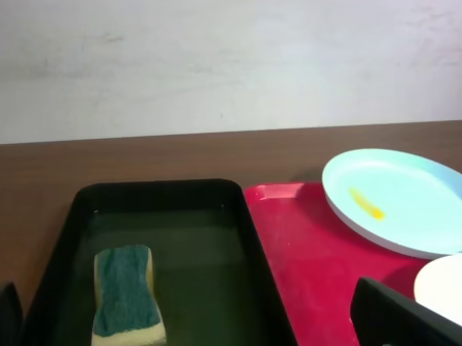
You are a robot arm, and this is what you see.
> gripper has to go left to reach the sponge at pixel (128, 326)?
Yes.
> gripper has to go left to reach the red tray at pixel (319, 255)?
No.
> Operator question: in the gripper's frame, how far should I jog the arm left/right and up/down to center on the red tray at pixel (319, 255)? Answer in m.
Right by 0.134m; down by 0.150m.
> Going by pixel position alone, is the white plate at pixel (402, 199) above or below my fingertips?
Above.
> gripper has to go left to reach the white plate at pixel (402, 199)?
No.
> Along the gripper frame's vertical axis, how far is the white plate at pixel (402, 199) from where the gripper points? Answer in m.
Down by 0.130m.
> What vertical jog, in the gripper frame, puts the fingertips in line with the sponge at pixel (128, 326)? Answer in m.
Down by 0.130m.
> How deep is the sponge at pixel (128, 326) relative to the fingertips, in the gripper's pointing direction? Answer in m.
0.099m.
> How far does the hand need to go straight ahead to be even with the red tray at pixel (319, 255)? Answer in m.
0.204m.
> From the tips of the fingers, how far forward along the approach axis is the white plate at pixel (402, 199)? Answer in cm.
28.5cm.
